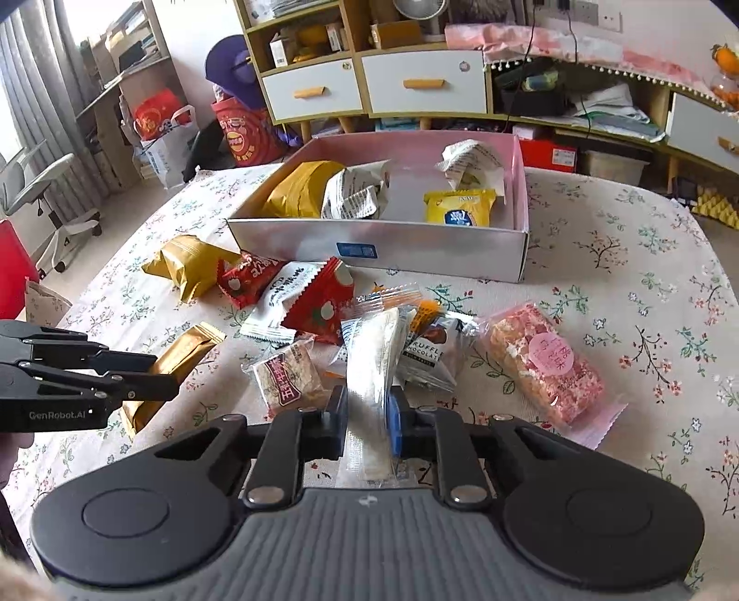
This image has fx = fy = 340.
pixel (180,185) depth estimate	60.0 in
pixel (99,240) depth (from camera)	55.5 in
farther object (pixel (540,292) | pixel (550,74))	pixel (550,74)
pixel (400,41) observed depth	30.3 in
distance from camera to pixel (560,242)	10.3 in
pixel (131,215) distance to camera	58.5 in
